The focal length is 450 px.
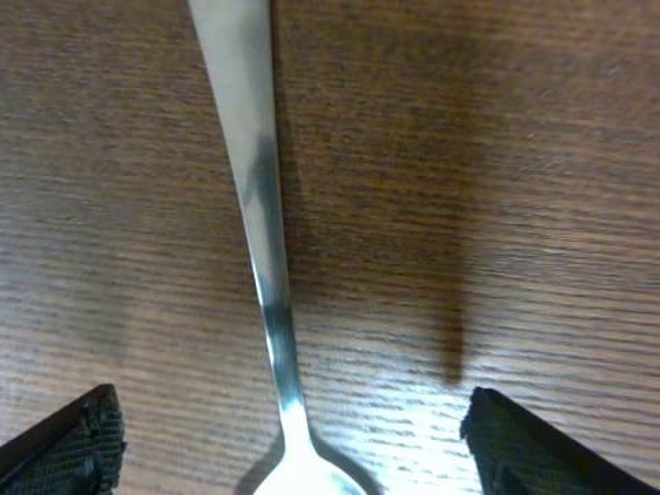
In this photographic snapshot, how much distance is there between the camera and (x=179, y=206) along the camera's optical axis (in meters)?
0.097

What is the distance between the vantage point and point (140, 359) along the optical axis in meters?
0.105

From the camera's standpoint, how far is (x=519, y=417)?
0.263 feet

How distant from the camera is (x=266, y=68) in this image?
9.2cm

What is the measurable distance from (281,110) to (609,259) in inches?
3.08

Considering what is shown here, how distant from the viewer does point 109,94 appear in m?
0.092

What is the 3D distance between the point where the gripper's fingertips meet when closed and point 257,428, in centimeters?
2.1

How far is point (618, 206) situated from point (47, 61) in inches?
4.96

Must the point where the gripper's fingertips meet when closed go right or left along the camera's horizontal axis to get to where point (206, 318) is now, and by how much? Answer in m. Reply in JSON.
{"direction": "left", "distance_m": 0.021}

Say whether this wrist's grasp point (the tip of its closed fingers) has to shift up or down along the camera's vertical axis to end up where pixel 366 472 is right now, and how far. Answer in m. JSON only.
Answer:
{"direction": "down", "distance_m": 0.022}

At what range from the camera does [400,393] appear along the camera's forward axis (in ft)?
0.354

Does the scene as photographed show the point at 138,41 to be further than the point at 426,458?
No

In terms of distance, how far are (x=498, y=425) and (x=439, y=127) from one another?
0.195ft

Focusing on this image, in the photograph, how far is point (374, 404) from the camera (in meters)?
0.109

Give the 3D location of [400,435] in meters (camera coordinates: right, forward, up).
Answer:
(0.017, 0.110, -0.046)

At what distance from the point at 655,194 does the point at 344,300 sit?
69 millimetres

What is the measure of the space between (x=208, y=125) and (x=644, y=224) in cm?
9.6

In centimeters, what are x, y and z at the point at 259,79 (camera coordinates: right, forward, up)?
(-1.5, 9.2, 3.5)

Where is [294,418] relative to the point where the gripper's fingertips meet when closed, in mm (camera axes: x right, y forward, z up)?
(0, 14, -7)

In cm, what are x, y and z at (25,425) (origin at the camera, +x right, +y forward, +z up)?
(-7.9, 10.8, -4.6)

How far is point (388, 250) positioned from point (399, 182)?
1.5 cm

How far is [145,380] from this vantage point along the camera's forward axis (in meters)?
0.106

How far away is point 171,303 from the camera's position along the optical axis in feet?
0.335
